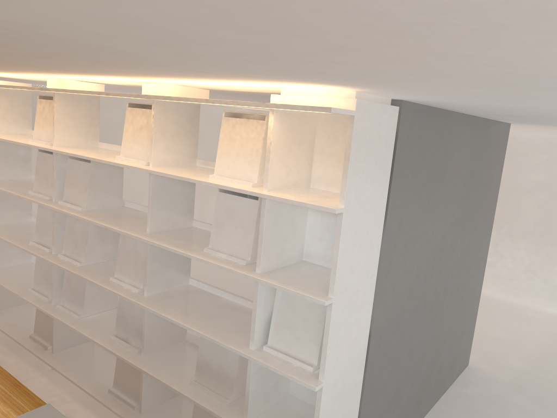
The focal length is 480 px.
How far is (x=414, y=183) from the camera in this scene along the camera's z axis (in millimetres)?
2128

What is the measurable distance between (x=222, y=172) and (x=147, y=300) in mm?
795

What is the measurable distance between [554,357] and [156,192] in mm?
3520

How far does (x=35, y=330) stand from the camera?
10.7 ft

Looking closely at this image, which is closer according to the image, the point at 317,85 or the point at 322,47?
the point at 322,47

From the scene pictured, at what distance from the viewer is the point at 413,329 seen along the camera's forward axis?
2487 millimetres

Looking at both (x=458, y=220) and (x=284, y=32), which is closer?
(x=284, y=32)

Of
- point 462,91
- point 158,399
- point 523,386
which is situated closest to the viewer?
point 462,91

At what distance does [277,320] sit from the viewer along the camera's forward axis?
1.98 meters

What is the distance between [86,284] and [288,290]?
1603 millimetres

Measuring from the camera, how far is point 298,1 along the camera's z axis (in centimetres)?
48

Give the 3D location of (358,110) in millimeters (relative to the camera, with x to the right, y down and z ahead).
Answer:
(269, -329, 1618)

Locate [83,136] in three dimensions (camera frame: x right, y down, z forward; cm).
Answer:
(-120, -44, 297)

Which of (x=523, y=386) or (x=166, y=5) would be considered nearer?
(x=166, y=5)

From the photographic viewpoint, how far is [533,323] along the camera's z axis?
4.66 metres

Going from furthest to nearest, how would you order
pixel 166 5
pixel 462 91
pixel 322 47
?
pixel 462 91 → pixel 322 47 → pixel 166 5

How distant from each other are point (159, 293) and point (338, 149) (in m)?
1.20

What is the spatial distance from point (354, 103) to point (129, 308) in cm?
171

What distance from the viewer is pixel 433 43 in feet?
2.10

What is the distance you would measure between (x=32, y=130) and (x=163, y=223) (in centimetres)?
179

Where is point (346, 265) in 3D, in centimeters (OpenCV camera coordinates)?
(25, 21, 175)

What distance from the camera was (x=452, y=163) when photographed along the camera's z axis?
2497 mm

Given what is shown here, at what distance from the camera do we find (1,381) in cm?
188
